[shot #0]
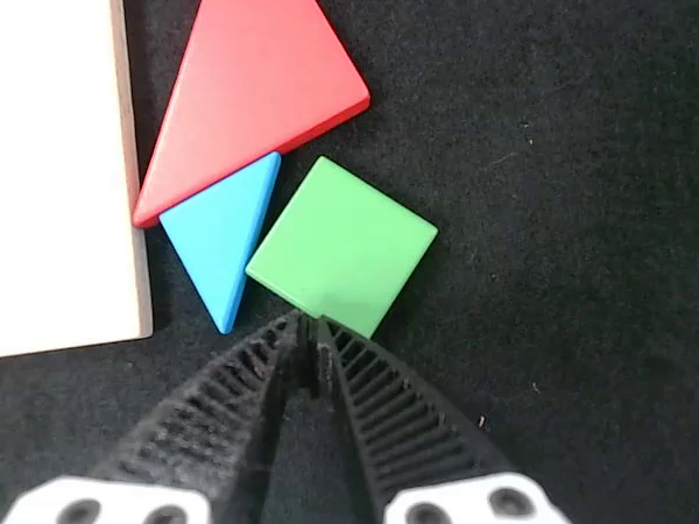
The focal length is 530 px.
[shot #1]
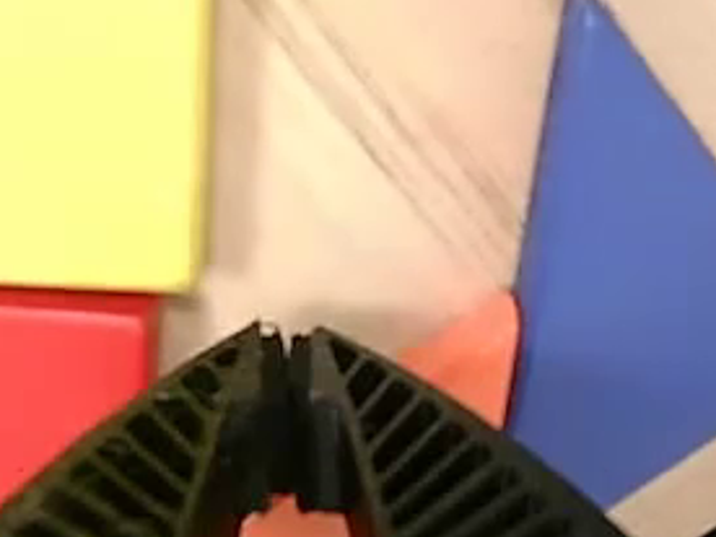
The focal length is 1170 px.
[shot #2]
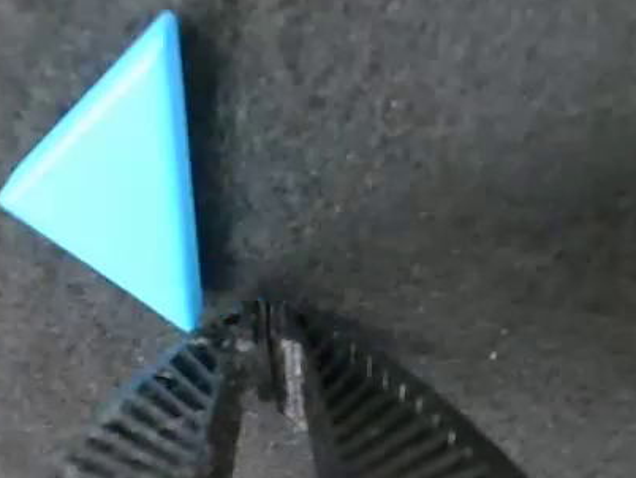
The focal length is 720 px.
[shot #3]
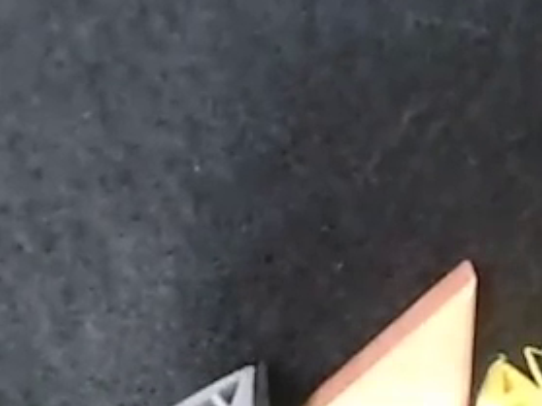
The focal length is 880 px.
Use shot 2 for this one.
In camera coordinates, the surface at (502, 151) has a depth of 0.097m.
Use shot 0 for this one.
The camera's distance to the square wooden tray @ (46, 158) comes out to 0.135m.
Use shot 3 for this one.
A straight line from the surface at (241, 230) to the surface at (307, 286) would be 0.011m long.
